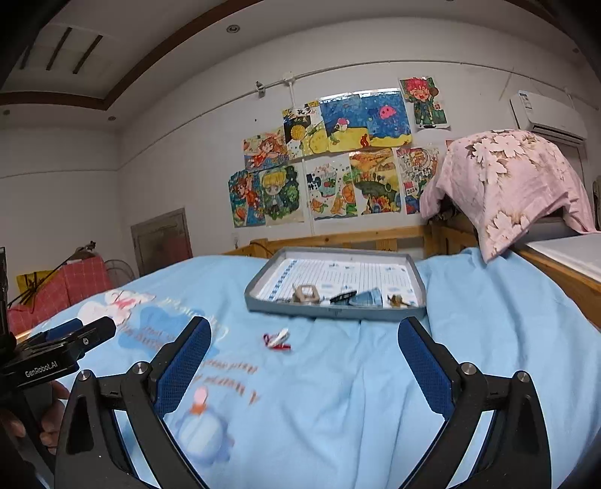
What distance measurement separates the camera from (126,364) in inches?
9.39

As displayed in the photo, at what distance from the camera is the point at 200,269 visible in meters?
0.573

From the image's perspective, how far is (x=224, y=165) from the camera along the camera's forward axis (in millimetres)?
1444

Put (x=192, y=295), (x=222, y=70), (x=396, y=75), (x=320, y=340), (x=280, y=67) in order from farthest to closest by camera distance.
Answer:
(x=222, y=70)
(x=280, y=67)
(x=396, y=75)
(x=192, y=295)
(x=320, y=340)

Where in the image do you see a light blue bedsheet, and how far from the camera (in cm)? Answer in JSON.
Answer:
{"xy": [488, 339], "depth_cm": 19.7}

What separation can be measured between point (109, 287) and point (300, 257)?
6.478 feet

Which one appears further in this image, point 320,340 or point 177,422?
point 320,340

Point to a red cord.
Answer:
[278, 339]

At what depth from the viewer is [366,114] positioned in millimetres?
1107

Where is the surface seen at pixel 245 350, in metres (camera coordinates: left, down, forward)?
(0.088, 0.149, 0.333)

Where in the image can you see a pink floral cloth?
[507, 181]

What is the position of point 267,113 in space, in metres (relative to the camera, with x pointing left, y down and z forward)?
(0.221, -0.907, 1.277)

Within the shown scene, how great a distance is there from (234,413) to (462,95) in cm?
166.7

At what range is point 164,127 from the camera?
1.562 m

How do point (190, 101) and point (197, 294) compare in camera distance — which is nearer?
point (197, 294)

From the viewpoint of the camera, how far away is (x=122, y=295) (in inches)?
18.32

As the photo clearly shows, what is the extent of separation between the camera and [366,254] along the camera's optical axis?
591 millimetres

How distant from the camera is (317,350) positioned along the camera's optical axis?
316 mm

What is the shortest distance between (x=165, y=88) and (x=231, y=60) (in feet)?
2.384

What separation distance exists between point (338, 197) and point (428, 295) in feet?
3.203

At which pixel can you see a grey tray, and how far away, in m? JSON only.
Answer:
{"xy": [334, 314], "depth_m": 0.389}

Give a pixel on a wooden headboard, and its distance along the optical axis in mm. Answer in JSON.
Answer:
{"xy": [338, 239], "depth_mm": 1261}

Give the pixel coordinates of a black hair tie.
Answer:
(343, 296)
